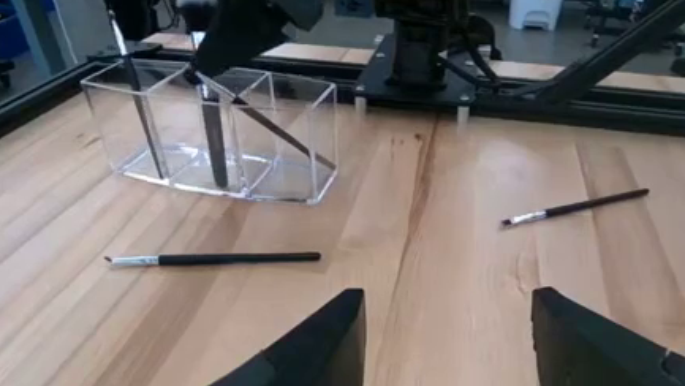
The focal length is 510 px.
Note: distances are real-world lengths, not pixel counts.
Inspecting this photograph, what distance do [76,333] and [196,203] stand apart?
135 mm

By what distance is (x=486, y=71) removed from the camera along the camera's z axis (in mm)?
550

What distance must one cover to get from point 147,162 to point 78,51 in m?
2.787

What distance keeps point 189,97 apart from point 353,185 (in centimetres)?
14.1

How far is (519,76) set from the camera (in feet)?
2.029

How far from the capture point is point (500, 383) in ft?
0.845

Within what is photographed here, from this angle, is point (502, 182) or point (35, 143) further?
point (35, 143)

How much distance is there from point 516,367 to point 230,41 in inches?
10.78

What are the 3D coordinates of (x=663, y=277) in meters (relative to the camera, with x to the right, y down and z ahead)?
(0.216, 0.056, 0.318)

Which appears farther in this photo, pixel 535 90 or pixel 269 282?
pixel 535 90

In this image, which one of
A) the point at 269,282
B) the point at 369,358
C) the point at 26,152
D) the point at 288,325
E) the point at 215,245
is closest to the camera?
the point at 369,358

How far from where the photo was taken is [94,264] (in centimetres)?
35.4

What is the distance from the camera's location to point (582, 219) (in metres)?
0.377

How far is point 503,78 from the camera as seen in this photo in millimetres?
565

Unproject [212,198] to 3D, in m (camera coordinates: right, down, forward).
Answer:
(-0.100, 0.005, 0.418)

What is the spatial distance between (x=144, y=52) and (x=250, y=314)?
0.448 meters

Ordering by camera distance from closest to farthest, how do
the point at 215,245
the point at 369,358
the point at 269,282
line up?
the point at 369,358, the point at 269,282, the point at 215,245

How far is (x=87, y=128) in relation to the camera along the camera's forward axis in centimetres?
52.7

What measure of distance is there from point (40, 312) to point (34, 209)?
0.122 m

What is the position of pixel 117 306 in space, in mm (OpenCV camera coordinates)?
(-134, 68, 321)

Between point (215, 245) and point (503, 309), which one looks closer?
point (503, 309)

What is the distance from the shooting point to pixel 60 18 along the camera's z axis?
2746 mm

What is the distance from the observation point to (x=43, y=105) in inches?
22.06
